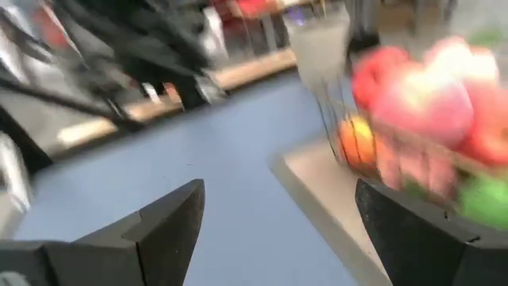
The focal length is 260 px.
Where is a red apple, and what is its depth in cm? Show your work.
Position in the image: (422, 104)
Edge pixels: (415, 133), (434, 74)
Apparent size = sqrt((434 - 415)^2 + (133 - 74)^2) = 62 px
Real size: about 5.1 cm
Distance from the camera = focal length * real size / apparent size = 260 * 5.1 / 62 = 21.4 cm
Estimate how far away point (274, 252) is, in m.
0.289
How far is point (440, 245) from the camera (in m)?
0.063
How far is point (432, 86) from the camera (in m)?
0.210
